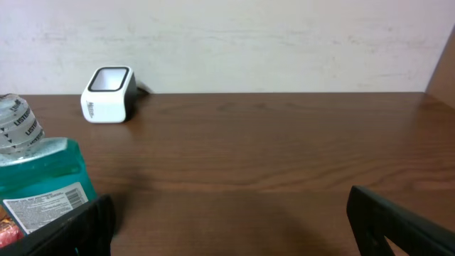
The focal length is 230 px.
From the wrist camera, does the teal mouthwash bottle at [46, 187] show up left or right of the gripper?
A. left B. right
A
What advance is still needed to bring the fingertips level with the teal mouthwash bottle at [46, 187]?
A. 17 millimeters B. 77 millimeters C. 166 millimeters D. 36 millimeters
B
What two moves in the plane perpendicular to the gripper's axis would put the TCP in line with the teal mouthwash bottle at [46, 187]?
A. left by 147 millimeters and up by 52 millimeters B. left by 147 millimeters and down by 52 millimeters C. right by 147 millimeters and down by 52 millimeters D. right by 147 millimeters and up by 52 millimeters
B
